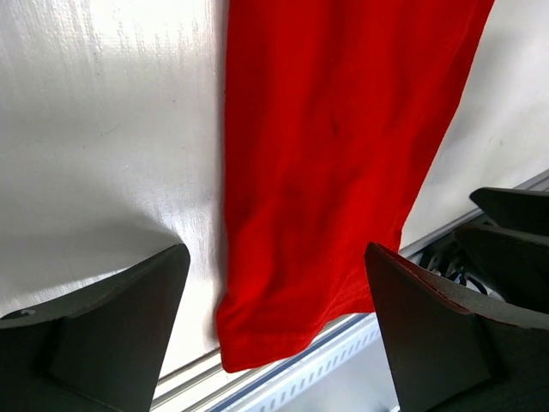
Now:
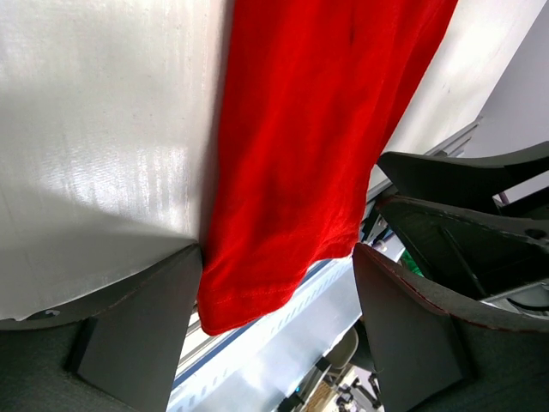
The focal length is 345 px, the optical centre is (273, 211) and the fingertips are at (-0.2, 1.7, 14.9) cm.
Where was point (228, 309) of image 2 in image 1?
[243, 350]
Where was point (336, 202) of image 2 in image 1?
[345, 262]
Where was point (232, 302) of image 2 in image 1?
[247, 344]
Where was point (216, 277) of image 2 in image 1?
[232, 321]
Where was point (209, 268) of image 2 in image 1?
[226, 311]
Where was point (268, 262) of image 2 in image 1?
[278, 312]
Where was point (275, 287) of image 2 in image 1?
[288, 335]
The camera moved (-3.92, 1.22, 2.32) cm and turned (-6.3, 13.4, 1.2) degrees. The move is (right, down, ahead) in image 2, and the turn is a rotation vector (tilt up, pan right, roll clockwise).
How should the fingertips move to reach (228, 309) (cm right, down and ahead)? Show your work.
In image 1: (243, 350)
Lens distortion: small
Without the rotation = (243, 350) rotated by (6.3, -13.4, -1.2) degrees = (164, 314)
Shift in x = 164 - 228 = -64 px
Pixels from centre = 164 - 273 = -109 px
Depth = (focal length * move right - pixels from centre * move ahead) / shift = (345 * (-3.92) - (-109) * 2.32) / (-64) = (-1352.4 - (-252.88)) / (-64) = -1099.52 / (-64) = 17.2 cm
Right of the camera = (x - centre x) * depth / focal length = (228 - 273) * 17.2 / 345 = -2.2 cm
Down from the camera = (y - centre y) * depth / focal length = (309 - 211) * 17.2 / 345 = 4.9 cm
From the fingertips = (right, down, depth) - fingertips = (-2.2, 4.9, 17.2) - (-0.2, 1.7, 14.9) = (-2.0, 3.2, 2.3) cm
Between the fingers? no
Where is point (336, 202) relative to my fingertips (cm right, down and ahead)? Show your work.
In image 1: (345, 262)
Lens distortion: small
Without the rotation = (345, 262) rotated by (6.3, -13.4, -1.2) degrees = (264, 222)
Shift in x = 264 - 336 = -72 px
Pixels from centre = 264 - 273 = -9 px
Depth = (focal length * move right - pixels from centre * move ahead) / shift = (345 * (-3.92) - (-9) * 2.32) / (-72) = (-1352.4 - (-20.88)) / (-72) = -1331.52 / (-72) = 18.5 cm
Right of the camera = (x - centre x) * depth / focal length = (336 - 273) * 18.5 / 345 = 3.4 cm
Down from the camera = (y - centre y) * depth / focal length = (202 - 211) * 18.5 / 345 = -0.5 cm
From the fingertips = (right, down, depth) - fingertips = (3.4, -0.5, 18.5) - (-0.2, 1.7, 14.9) = (3.6, -2.2, 3.6) cm
Between the fingers? no
